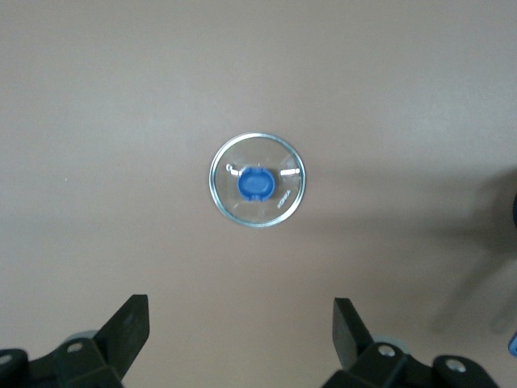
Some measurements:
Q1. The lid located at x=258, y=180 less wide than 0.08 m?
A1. no

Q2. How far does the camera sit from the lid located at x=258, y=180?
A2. about 0.522 m

